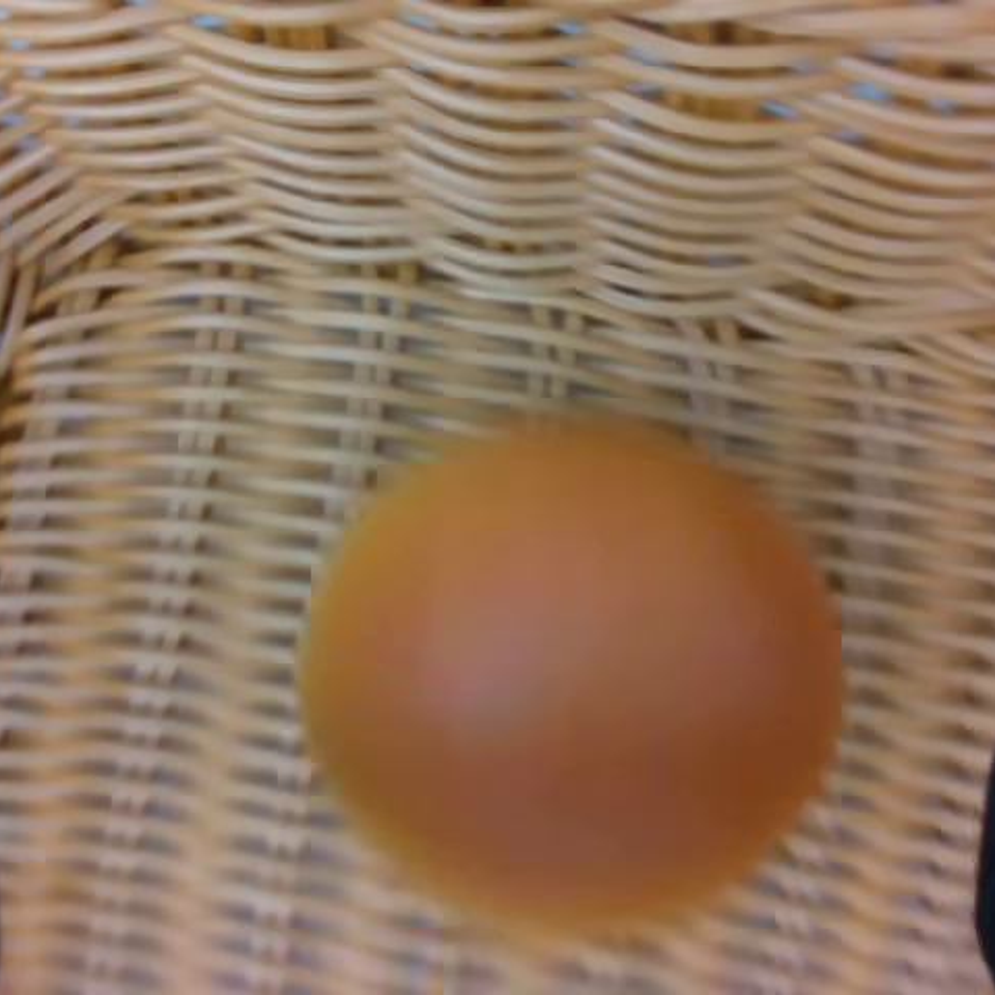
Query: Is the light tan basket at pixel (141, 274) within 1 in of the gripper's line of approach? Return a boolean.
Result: False
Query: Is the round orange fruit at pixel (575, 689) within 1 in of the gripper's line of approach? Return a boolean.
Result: True
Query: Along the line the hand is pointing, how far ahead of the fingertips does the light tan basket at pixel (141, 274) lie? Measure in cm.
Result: Something like 9.2 cm.
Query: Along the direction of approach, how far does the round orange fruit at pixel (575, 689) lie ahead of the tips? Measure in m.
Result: 0.029 m from the fingertips.
